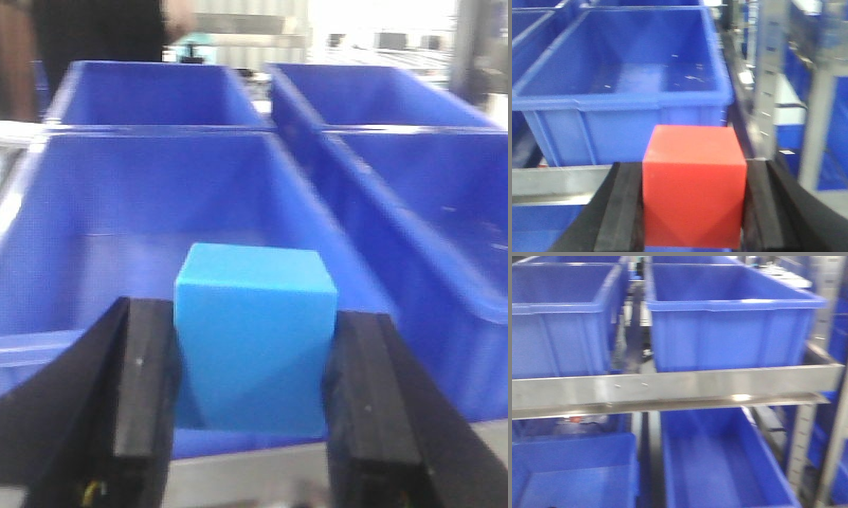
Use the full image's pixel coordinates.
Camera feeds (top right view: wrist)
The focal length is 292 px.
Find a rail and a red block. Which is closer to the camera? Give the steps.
Rail: pixel (545, 179), depth ≈ 58.1 cm
Red block: pixel (694, 186), depth ≈ 9.6 cm
Compare the depths: 9.6 < 58.1
Closer to the camera: red block
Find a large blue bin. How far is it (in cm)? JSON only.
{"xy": [627, 120], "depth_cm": 49.1}
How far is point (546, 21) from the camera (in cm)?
78.3
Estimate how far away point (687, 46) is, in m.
0.88
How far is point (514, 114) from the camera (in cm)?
63.8
